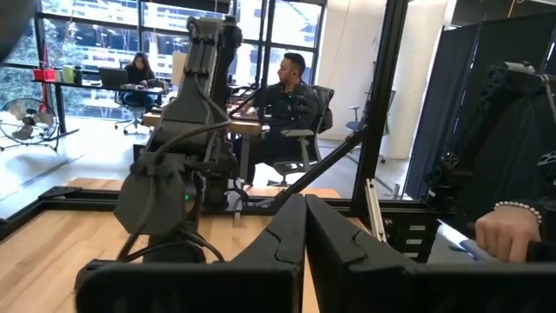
Operator: What distance is pixel (342, 263) from the camera at? Round it.
Robot: Pixel (342, 263) has a depth from the camera of 6 centimetres.
Operator: Work out how far pixel (435, 75) is from pixel (342, 263). Round it.
Robot: In the real scene, pixel (435, 75) and pixel (342, 263) are separated by 320 centimetres, point to point.
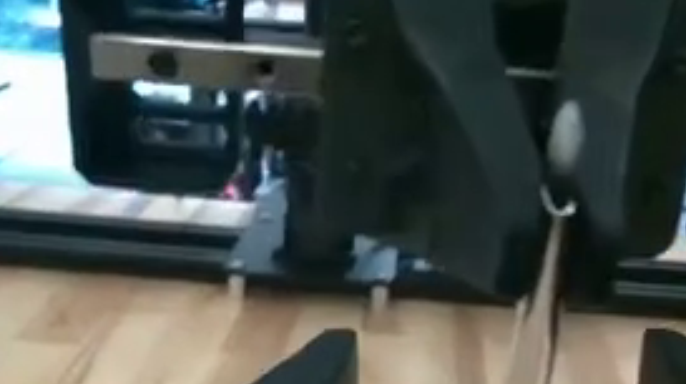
Operator: What distance is pixel (167, 219) from the camera at? Round it.
Robot: Pixel (167, 219) has a depth from the camera of 73 centimetres.
Operator: Work out how far pixel (16, 164) is from pixel (167, 219). Round it.
Robot: In the real scene, pixel (16, 164) and pixel (167, 219) are separated by 297 centimetres, point to point.
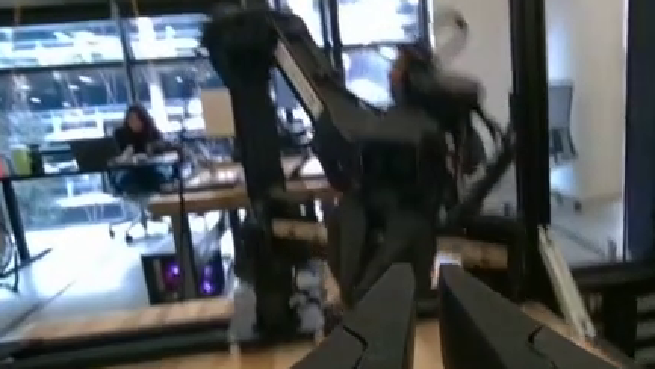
Operator: What distance is pixel (303, 85) from the camera at? Round it.
Robot: Pixel (303, 85) has a depth from the camera of 48 centimetres.
Operator: Work out how far pixel (11, 37) is from pixel (303, 85). Round it.
Robot: In the real scene, pixel (11, 37) and pixel (303, 85) are separated by 457 centimetres, point to point.
